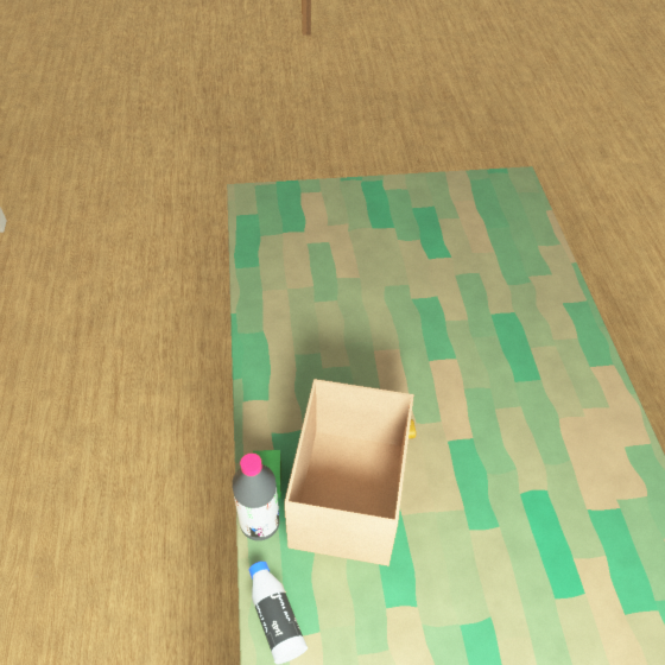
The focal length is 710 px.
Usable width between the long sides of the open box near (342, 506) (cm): 15.7cm
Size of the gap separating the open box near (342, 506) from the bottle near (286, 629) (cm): 4.8cm
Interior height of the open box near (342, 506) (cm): 16.1cm
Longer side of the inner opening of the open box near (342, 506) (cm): 21.7cm
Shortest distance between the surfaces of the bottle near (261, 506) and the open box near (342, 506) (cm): 2.3cm
